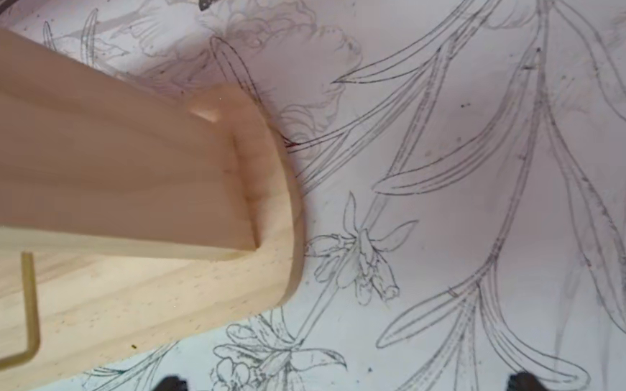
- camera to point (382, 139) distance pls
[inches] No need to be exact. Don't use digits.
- Eight inches
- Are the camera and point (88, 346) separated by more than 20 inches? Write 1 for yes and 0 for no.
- 0
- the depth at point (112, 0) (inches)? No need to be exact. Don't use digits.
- Nine inches
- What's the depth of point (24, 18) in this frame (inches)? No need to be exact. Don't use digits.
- Ten inches
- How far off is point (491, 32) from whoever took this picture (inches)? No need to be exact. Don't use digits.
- Seven inches
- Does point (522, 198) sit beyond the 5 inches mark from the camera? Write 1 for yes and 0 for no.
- 1
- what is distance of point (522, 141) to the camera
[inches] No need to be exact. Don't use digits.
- Seven inches
